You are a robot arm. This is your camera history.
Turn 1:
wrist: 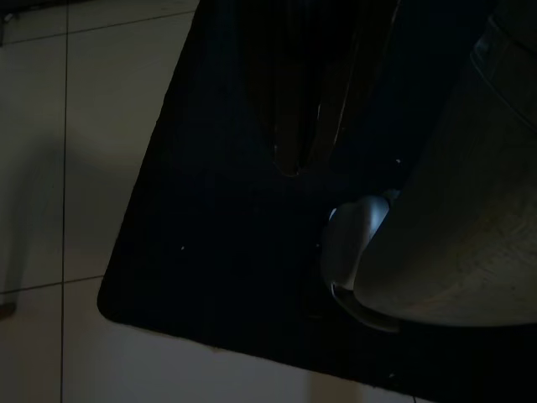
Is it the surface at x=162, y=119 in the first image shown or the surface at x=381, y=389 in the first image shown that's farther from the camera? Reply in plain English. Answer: The surface at x=162, y=119 in the first image shown, I'd say.
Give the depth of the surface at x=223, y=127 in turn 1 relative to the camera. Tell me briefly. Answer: Close to 782 mm.
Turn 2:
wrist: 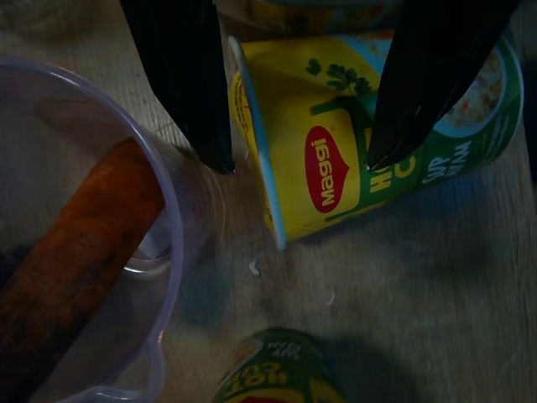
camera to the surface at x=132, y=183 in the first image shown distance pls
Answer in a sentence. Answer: It's about 770 mm away.
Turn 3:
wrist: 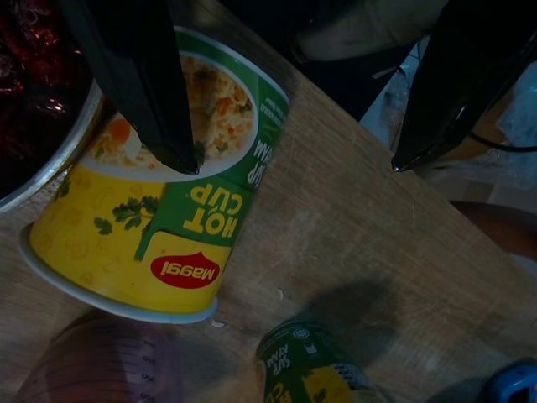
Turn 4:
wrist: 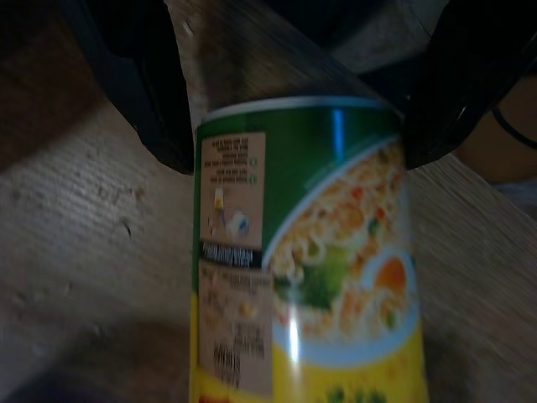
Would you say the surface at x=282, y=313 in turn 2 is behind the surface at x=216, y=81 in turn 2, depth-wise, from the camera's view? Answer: yes
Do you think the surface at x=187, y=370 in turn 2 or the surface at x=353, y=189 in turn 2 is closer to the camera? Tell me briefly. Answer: Should be the surface at x=353, y=189 in turn 2.
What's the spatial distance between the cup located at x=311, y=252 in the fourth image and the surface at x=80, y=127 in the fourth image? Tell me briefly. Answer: roughly 100 mm
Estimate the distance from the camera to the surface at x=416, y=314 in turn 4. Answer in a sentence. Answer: It's 94 mm away.
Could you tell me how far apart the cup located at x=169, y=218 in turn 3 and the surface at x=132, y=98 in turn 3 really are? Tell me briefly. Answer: 55 mm or so.
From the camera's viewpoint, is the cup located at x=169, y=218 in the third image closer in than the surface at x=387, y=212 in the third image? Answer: yes
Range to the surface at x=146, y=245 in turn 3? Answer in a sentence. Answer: The camera is 119 mm from the surface at x=146, y=245 in turn 3.
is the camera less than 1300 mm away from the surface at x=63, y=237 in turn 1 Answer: yes
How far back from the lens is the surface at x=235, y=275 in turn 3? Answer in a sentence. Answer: Its depth is about 221 mm.
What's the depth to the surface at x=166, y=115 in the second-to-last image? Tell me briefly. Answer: Somewhere near 79 mm.
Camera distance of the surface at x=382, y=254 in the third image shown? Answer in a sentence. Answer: I'd say 253 mm.
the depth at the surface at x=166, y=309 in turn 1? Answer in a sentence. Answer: Its depth is about 699 mm.
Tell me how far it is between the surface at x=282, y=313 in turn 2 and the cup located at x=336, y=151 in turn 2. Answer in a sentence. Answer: I get 126 mm.
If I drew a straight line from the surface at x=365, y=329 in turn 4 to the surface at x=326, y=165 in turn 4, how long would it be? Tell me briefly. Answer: About 42 mm apart.
